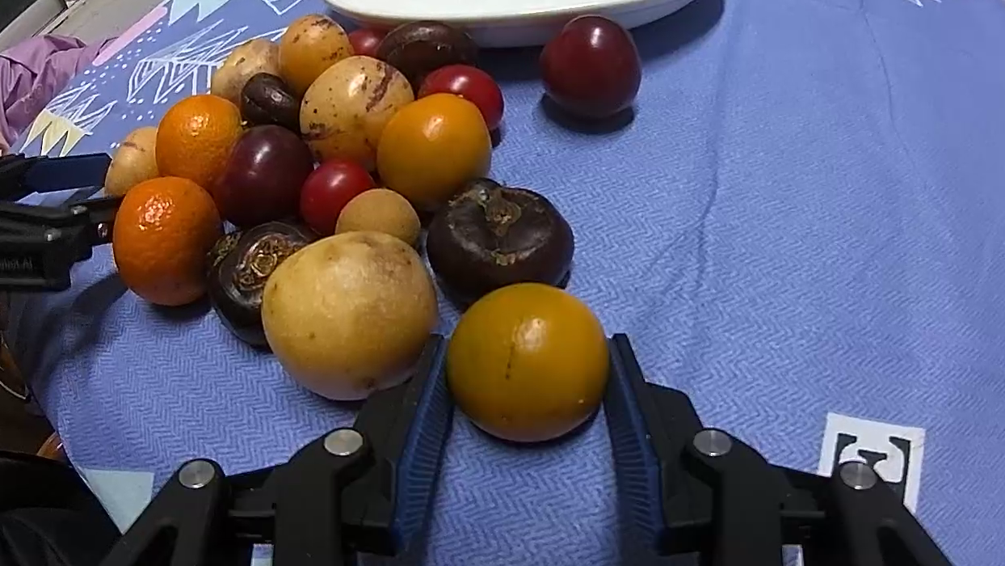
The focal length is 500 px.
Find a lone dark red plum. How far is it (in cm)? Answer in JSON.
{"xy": [590, 67], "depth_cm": 17.5}
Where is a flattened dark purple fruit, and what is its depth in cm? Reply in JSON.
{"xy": [499, 238], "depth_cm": 13.6}
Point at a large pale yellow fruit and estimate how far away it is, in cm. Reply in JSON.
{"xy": [350, 314], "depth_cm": 10.4}
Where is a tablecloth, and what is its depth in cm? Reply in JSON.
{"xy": [897, 196], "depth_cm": 15.7}
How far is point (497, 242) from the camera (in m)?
0.14
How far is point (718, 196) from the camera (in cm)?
16.6
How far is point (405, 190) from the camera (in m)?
0.15
